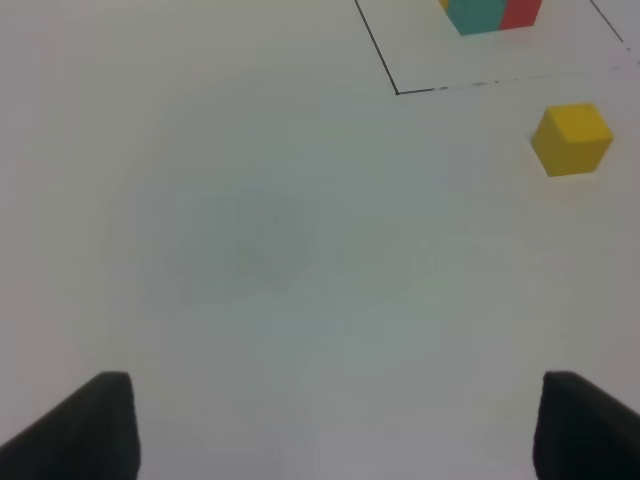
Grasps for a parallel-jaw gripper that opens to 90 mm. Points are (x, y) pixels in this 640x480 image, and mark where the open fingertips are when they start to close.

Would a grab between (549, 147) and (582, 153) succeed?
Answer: No

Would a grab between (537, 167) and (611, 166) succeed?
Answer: Yes

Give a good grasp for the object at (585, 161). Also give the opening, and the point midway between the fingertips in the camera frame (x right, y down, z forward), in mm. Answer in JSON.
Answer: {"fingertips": [[520, 144], [611, 157]], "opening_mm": 72, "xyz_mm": [193, -75, 491]}

